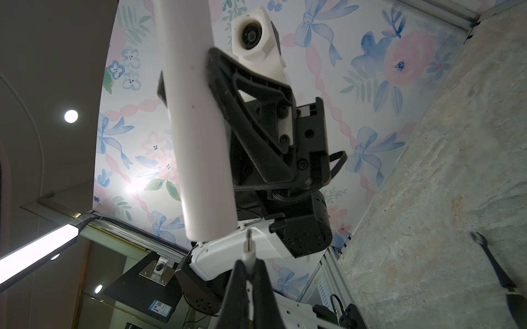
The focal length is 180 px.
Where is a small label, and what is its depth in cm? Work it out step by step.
Location: (159, 309)
Edge pixels: (151, 304), (169, 312)
Size in the image = √((169 − 151)² + (312 − 304)²) = 20 px
Physical size ≈ 6.6 cm
Depth = focal length × physical size ÷ size in the image = 180 × 6.6 ÷ 20 = 59.4 cm
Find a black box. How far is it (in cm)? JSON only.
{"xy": [133, 288], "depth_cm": 63.1}
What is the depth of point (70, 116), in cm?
149.9
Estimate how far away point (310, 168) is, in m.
0.127
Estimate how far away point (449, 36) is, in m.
0.515
